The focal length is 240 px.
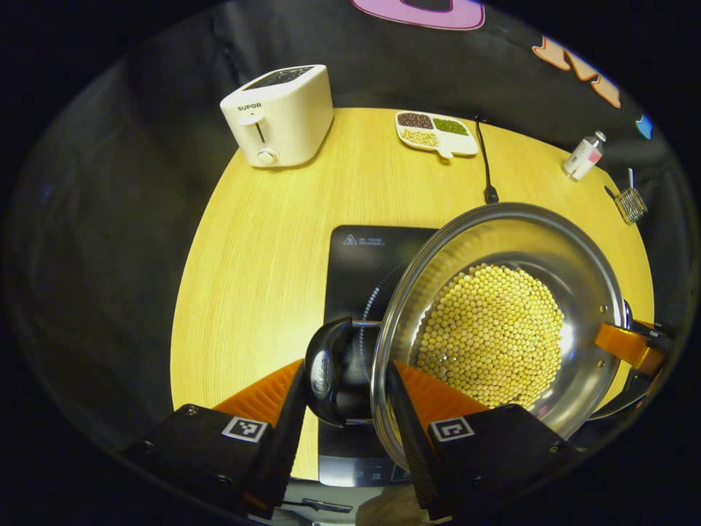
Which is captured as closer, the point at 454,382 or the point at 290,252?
the point at 454,382

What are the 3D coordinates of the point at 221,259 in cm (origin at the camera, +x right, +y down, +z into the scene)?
(-17.3, -0.5, 28.0)

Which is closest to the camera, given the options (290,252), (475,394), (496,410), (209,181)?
(496,410)

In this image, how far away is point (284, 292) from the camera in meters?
0.261

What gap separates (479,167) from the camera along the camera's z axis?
34.4 centimetres

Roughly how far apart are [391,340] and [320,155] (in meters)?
0.353

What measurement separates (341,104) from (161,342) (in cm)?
65.7

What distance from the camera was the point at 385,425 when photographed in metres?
0.105

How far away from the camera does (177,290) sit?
10.36 inches

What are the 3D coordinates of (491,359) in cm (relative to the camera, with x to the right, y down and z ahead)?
(12.9, 10.0, 16.9)

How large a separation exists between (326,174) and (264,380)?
1.065 ft

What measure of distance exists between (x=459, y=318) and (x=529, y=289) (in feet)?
0.306

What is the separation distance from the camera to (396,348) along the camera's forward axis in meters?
0.168

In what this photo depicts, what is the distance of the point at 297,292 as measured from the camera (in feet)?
0.856

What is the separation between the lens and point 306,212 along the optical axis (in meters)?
0.307

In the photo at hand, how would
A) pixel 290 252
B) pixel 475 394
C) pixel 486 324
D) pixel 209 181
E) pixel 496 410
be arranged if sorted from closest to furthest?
pixel 496 410 < pixel 475 394 < pixel 486 324 < pixel 290 252 < pixel 209 181

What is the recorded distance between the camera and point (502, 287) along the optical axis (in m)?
0.199

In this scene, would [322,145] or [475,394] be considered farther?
[322,145]

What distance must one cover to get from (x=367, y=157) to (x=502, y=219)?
0.882 feet

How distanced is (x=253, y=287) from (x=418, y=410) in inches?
9.34

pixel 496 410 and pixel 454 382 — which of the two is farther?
pixel 454 382

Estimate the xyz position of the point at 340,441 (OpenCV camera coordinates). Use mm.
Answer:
(-9, 191, 160)

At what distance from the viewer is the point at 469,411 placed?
0.074m
